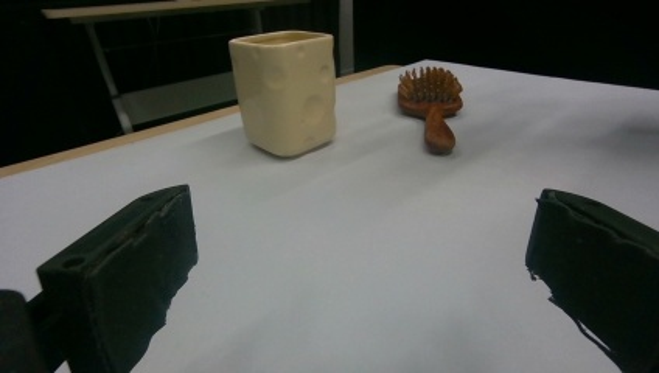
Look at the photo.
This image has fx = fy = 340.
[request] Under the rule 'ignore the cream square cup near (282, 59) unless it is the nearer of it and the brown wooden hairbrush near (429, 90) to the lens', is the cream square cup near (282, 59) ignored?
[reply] No.
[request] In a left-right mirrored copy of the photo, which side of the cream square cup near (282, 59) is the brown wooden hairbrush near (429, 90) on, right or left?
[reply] Left.
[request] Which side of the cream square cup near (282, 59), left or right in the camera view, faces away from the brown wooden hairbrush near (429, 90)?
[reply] Left.
